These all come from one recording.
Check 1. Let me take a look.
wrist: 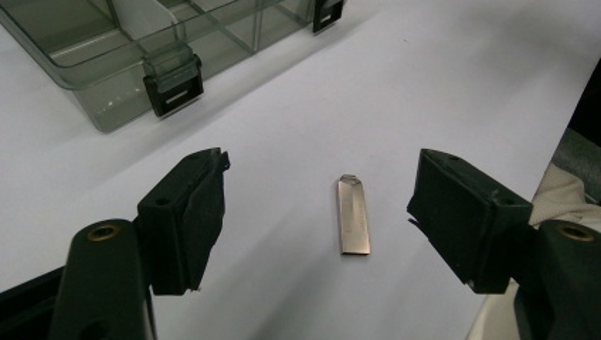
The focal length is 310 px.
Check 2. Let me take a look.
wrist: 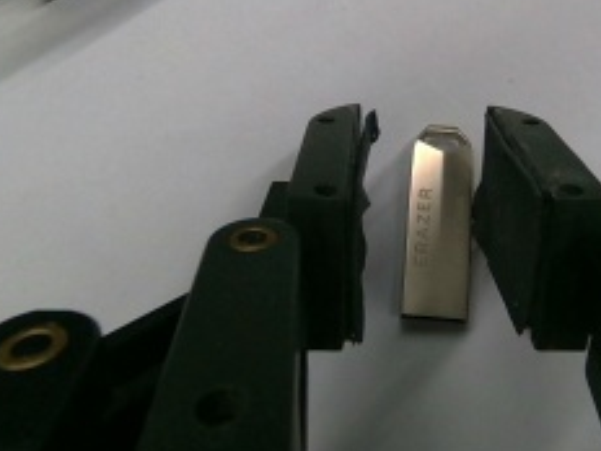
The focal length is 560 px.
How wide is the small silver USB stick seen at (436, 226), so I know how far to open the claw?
Around 12 millimetres.
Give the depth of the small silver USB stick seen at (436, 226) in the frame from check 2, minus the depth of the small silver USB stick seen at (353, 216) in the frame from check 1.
-36 millimetres.
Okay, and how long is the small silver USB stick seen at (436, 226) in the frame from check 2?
Around 39 millimetres.
